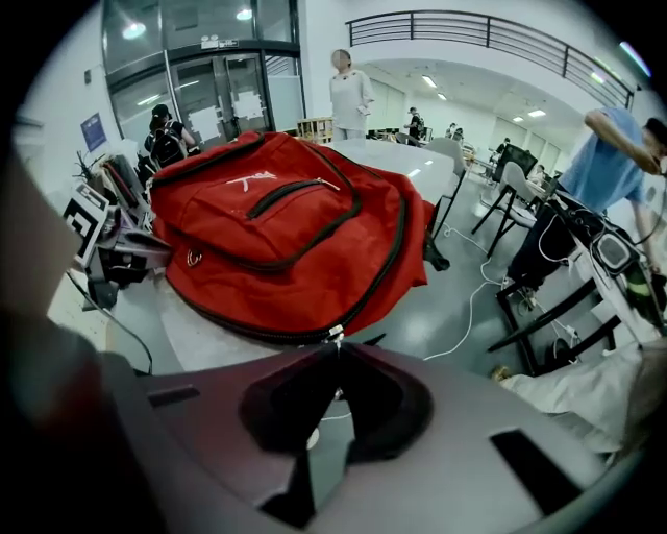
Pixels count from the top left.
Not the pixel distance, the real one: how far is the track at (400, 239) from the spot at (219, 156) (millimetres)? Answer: It comes to 270 millimetres.
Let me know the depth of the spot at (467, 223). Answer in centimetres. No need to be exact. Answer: Looks like 150 centimetres.
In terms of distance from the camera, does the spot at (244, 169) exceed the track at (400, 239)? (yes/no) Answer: Yes
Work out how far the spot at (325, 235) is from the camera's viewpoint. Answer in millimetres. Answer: It's about 172 millimetres away.
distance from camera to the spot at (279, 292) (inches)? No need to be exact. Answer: Roughly 5 inches.
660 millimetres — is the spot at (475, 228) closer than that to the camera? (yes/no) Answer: No
